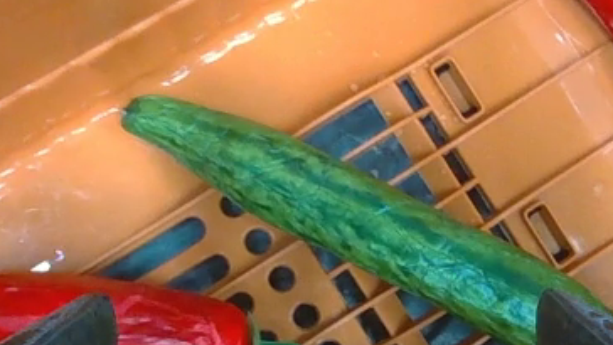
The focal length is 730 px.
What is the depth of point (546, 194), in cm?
27.1
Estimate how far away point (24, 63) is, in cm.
20.4
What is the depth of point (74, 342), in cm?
12.5
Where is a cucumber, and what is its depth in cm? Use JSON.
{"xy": [303, 192], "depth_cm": 22.8}
